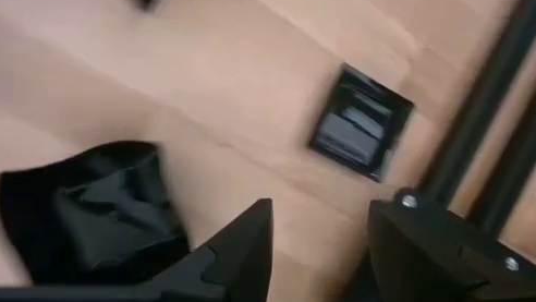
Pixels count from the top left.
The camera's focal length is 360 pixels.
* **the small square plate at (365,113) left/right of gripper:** right
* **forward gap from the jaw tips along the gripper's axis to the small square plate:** 15.9 cm
